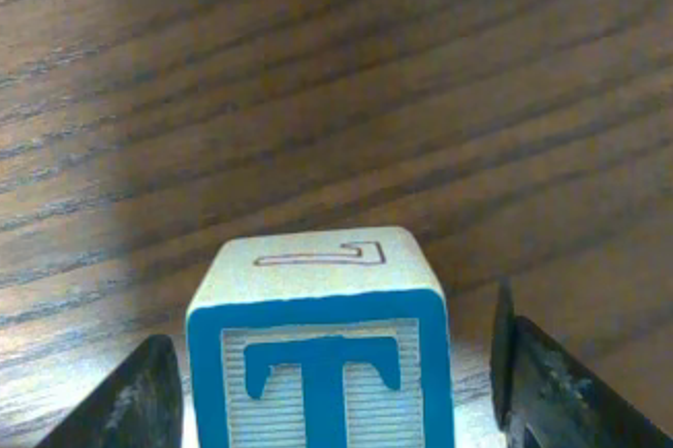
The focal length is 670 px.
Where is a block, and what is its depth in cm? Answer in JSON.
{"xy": [318, 329], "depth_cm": 7.6}
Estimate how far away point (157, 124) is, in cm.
10.4
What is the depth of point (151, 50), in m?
0.102
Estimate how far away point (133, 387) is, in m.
0.076
